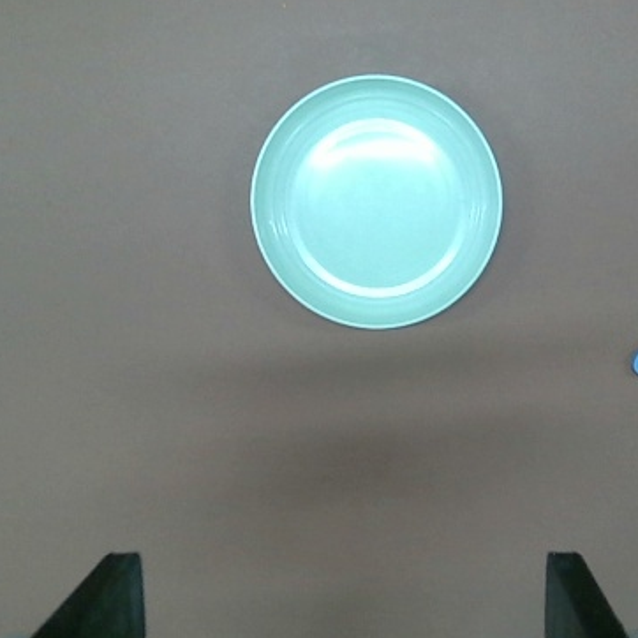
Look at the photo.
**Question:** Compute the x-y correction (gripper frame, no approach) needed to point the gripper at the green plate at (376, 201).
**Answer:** left: 0.1 cm; up: 11.4 cm

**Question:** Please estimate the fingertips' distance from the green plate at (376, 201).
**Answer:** 41.3 cm

